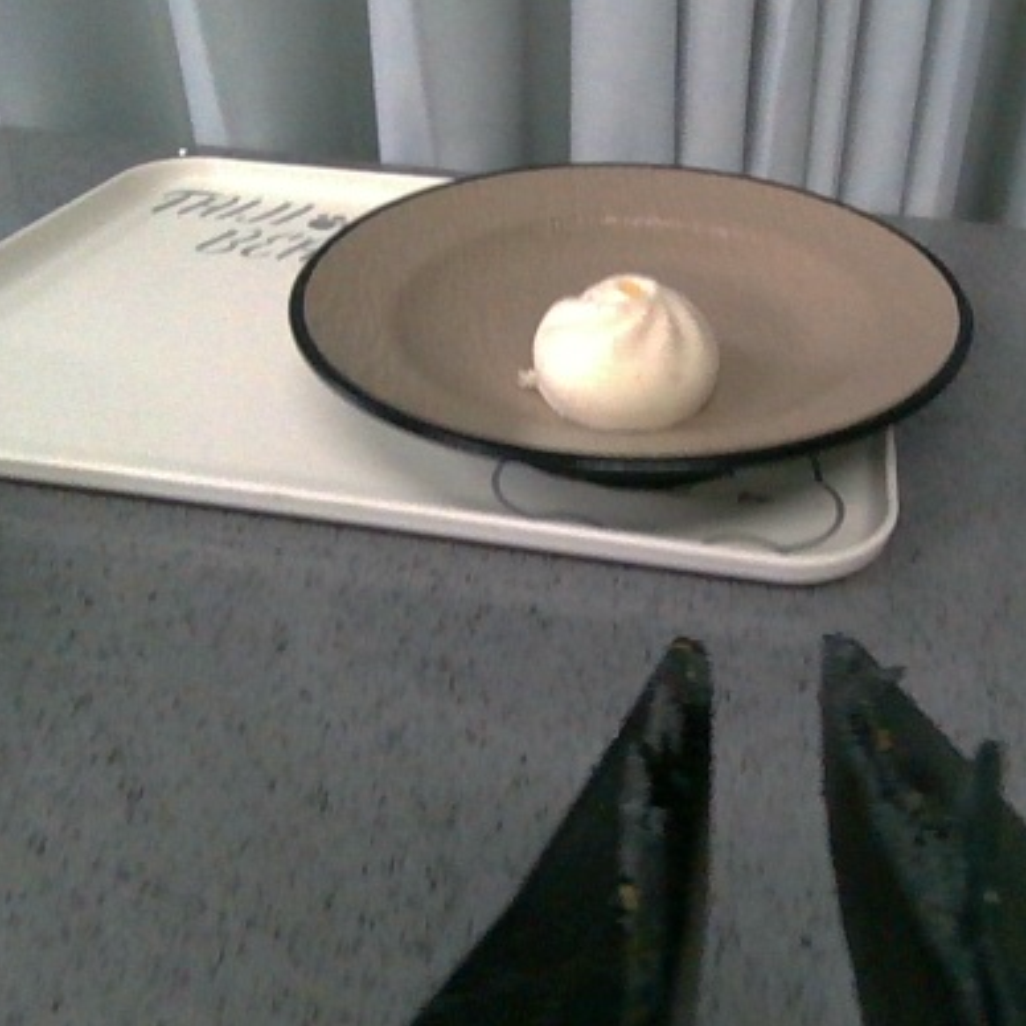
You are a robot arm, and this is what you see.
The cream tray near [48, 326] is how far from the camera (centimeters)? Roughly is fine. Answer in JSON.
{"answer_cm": 44}
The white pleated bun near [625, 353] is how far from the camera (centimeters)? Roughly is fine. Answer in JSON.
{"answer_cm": 33}
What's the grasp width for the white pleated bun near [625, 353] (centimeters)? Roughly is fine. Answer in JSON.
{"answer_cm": 6}
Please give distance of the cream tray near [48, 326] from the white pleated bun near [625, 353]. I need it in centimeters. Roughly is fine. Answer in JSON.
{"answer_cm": 27}
